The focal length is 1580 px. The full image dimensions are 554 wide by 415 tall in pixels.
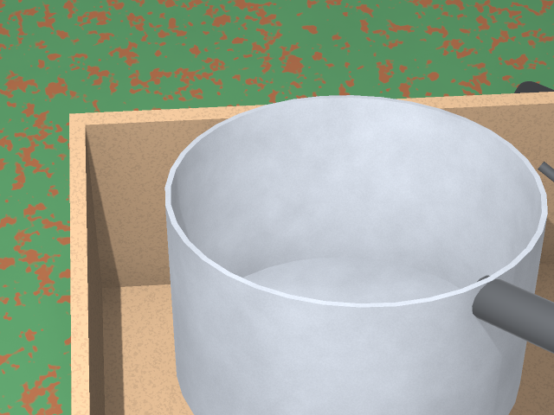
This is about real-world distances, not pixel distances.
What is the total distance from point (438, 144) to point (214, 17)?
0.352 m

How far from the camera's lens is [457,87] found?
1.172 meters

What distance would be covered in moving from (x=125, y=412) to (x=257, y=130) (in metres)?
0.214

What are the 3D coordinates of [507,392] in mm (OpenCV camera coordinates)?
(122, 98, 835)

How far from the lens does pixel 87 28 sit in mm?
1198

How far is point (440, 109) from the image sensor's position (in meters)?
0.896

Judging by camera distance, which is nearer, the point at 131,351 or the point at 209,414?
the point at 209,414

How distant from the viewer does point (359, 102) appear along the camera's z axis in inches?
35.72

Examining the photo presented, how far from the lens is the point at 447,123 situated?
0.894 metres

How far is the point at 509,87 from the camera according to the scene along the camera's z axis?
117.3cm

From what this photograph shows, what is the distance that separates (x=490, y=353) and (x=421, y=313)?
0.208 feet

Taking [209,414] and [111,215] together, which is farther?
[111,215]

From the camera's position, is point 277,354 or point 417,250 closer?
point 277,354

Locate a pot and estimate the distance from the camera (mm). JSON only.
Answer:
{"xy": [355, 240], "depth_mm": 959}

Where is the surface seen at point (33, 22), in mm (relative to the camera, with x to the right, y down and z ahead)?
(-186, -142, 1201)

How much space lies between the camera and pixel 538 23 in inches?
47.83

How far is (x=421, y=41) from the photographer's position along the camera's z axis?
120.0cm

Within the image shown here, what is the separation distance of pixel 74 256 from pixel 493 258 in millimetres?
239
